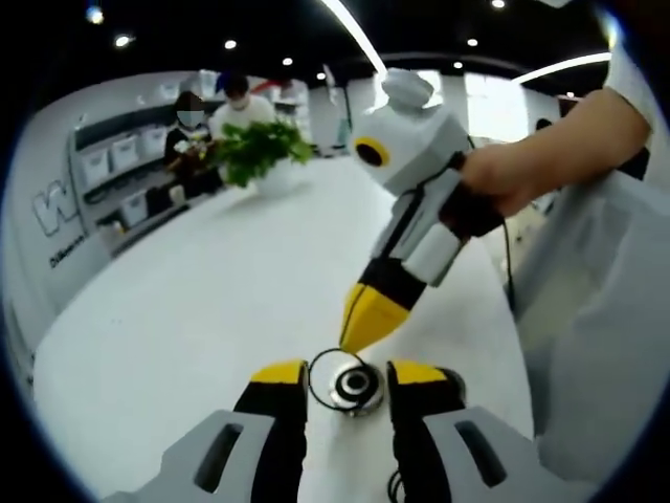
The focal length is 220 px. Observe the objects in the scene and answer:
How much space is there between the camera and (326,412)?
0.139 meters

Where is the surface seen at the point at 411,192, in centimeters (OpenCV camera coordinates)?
(5.3, -5.0, 16.0)

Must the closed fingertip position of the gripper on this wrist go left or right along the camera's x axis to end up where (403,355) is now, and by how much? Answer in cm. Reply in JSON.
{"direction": "right", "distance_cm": 5.0}

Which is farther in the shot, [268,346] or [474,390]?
[268,346]

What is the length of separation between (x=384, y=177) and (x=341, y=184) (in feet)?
2.072

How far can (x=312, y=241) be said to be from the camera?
390 millimetres

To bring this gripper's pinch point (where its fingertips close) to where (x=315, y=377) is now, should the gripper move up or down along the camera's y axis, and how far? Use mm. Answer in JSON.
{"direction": "down", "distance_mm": 44}

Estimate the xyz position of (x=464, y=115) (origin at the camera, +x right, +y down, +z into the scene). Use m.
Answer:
(2.668, -3.089, 3.597)

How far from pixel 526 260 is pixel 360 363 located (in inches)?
8.67

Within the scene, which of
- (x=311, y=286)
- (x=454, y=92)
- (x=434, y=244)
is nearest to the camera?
(x=434, y=244)

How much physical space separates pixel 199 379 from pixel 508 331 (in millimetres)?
313

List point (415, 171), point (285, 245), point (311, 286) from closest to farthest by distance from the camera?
point (415, 171)
point (311, 286)
point (285, 245)

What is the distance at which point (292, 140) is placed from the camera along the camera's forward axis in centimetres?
63.4

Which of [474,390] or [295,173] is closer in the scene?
[474,390]

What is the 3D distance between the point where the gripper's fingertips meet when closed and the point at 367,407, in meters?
0.049

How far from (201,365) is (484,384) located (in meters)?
0.270

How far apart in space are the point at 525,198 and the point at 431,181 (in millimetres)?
88

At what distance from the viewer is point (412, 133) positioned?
4.47 inches

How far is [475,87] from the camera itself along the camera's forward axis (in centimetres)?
310.8

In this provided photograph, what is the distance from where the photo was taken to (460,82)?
321.2 cm

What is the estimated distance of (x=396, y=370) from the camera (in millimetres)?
92

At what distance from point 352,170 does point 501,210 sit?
3.080 feet

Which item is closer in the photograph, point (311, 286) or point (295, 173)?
point (311, 286)

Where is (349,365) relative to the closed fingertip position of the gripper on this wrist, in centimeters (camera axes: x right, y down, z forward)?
(0.2, 2.3, 3.9)

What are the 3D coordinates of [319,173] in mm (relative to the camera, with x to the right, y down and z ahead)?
(-113, -420, 1060)

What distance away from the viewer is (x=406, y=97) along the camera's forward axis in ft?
0.362

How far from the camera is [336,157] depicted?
5.446 feet
